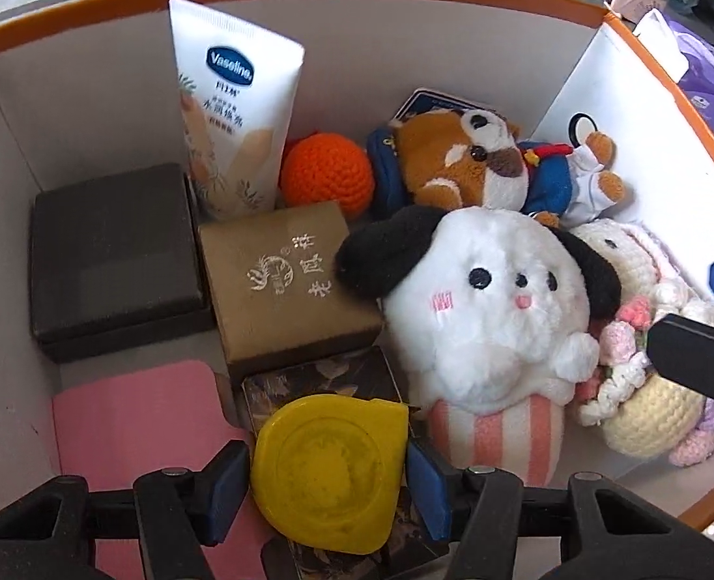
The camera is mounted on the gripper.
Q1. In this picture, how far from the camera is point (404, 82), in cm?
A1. 22.6

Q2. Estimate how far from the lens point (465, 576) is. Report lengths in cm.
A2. 6.2

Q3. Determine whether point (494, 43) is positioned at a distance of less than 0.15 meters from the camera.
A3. No

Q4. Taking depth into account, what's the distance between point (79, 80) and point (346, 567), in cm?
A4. 21.2

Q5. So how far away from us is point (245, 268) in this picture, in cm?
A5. 17.5

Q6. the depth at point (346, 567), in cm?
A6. 14.9

